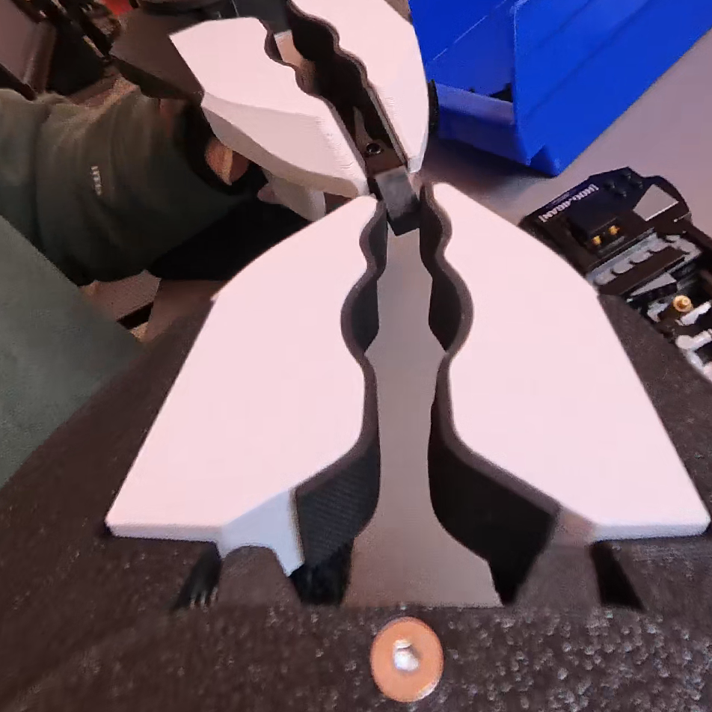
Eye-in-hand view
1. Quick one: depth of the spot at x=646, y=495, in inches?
approx. 2.7 in
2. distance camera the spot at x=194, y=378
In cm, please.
approx. 8.5 cm
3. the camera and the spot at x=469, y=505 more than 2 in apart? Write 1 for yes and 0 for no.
1
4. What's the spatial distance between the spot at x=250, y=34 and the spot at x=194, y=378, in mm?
approx. 136 mm
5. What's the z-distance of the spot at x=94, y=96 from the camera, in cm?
approx. 352.8 cm
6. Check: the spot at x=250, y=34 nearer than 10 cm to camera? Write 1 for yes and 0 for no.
0
